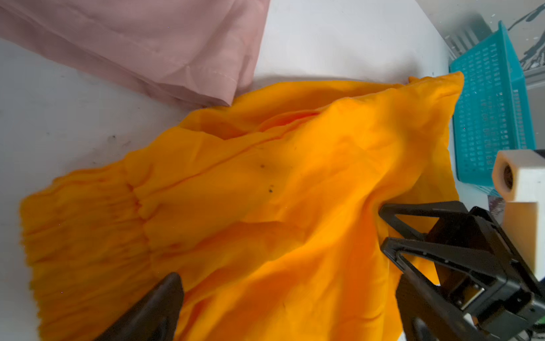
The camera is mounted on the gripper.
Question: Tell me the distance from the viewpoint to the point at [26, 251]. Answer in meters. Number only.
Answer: 0.113

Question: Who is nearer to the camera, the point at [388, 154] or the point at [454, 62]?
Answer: point at [388, 154]

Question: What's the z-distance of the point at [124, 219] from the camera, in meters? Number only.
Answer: 0.126

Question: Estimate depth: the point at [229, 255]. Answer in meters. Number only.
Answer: 0.129

